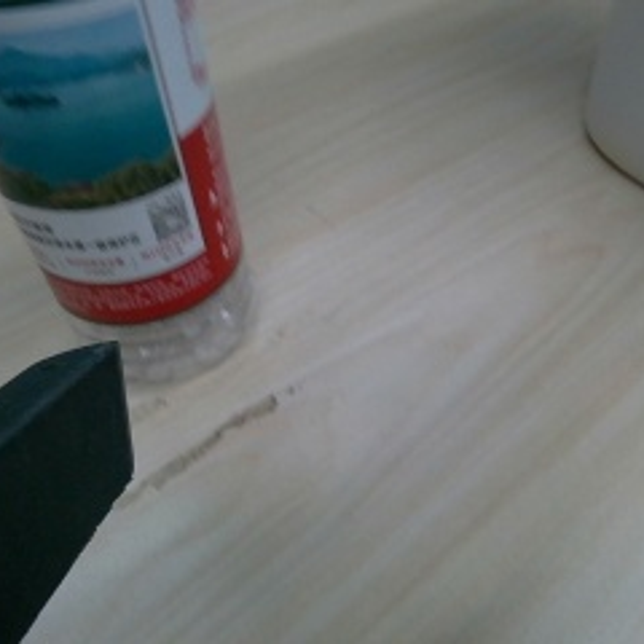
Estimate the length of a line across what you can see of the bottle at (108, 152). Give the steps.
Physical span ~ 5.7 cm
Endpoints: (8, 208), (210, 96)
Apparent span = sqrt((210 - 8)**2 + (208 - 96)**2) = 231 px
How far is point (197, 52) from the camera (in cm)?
13.8
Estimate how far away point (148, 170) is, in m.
0.139
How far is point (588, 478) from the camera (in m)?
0.181
